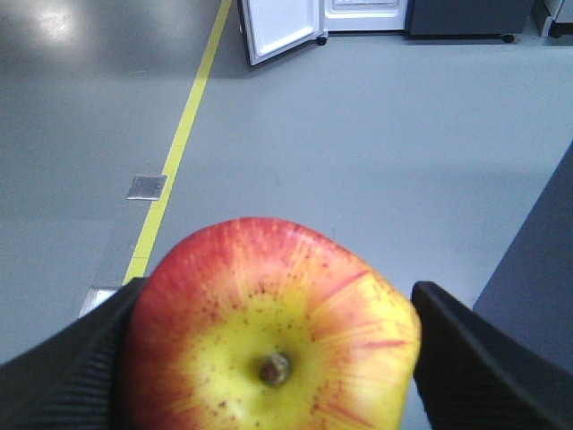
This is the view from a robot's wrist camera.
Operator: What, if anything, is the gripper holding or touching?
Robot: It appears to be holding a red and yellow apple between its dark fingers.
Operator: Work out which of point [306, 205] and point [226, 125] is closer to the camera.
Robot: point [306, 205]
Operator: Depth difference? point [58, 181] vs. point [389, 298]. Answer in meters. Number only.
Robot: 1.54
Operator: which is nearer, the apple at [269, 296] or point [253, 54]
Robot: apple at [269, 296]
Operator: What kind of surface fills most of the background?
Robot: A smooth grey floor with a yellow line
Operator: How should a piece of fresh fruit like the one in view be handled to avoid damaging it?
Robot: Grip it gently but securely, and set it down softly so it doesn't bruise.
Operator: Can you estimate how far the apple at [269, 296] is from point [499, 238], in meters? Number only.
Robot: 1.40
